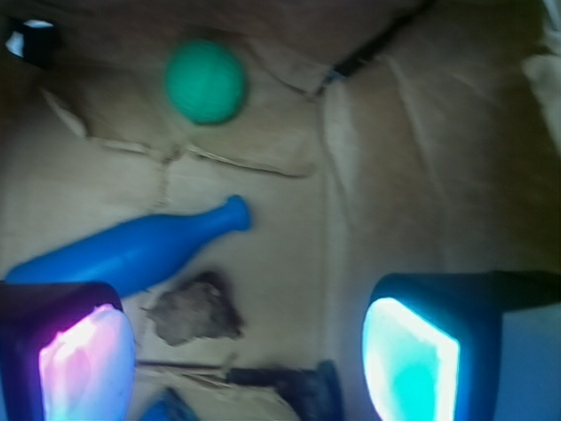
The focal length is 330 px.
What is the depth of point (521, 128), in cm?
8.9
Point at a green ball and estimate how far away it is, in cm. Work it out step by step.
Position in the image: (206, 81)
Opposite edges: (205, 40), (205, 123)
Apparent size = 123 − 40 = 83 px
Physical size ≈ 3.8 cm
Depth = focal length × physical size / apparent size = 330 × 3.8 / 83 = 15.1 cm
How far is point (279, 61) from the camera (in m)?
0.171
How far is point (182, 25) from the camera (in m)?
0.158
